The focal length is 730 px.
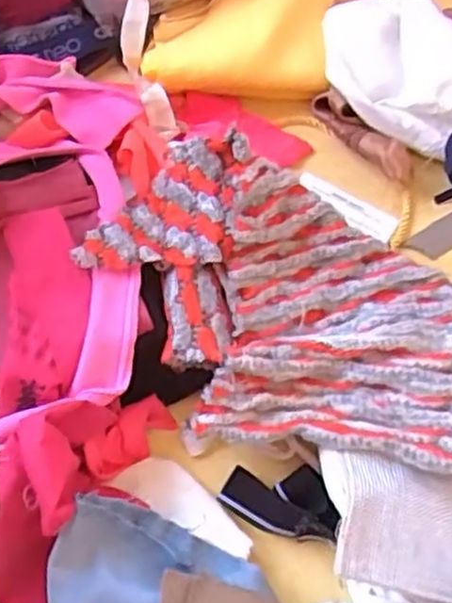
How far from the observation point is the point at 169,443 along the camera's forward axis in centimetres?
55.9

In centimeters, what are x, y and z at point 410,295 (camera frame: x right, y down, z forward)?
(12.8, -0.6, 55.6)

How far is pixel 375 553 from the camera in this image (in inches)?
19.55

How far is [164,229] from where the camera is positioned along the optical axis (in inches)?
21.43

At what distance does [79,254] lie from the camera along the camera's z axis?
51.7 cm

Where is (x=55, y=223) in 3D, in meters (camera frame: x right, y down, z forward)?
(-0.133, -0.061, 0.548)

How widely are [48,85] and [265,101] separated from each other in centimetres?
20.2

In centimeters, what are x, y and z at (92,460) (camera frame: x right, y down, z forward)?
(-9.9, 11.5, 52.8)

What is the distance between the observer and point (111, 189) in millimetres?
573

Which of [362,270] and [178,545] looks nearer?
[178,545]

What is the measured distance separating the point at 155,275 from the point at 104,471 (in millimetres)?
149

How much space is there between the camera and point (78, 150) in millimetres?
602

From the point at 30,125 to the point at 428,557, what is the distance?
1.490 feet

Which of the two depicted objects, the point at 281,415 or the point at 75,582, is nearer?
the point at 75,582

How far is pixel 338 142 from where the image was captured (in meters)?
0.677

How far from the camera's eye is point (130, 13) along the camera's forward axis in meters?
0.664

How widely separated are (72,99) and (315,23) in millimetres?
245

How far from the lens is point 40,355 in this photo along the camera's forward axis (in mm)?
502

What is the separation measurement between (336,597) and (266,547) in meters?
0.055

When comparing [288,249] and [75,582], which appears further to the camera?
[288,249]

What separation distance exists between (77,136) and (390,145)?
0.270 meters
